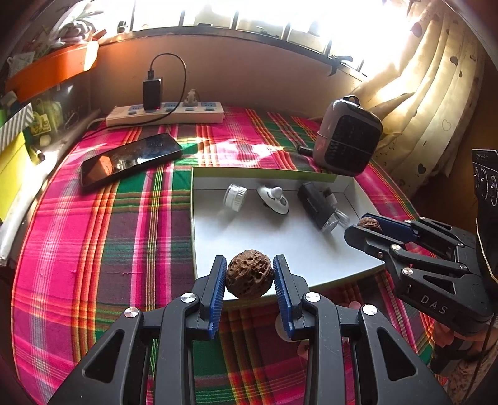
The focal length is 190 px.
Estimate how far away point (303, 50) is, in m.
0.372
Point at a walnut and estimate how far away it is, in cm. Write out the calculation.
Location: (249, 272)
Edges: (249, 298), (250, 249)
Size in the image = √((250 - 249)² + (298 - 249)²) = 49 px
Real size ≈ 2.9 cm
Distance from the camera = focal length × real size / size in the image = 190 × 2.9 / 49 = 11.2 cm
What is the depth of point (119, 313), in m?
0.119
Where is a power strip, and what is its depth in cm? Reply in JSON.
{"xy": [206, 111], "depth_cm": 34.2}
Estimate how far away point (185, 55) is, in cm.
34.8
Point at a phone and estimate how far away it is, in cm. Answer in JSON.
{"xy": [132, 158], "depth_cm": 22.9}
